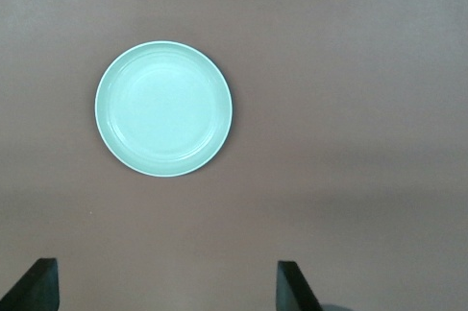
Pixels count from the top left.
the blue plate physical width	8 inches
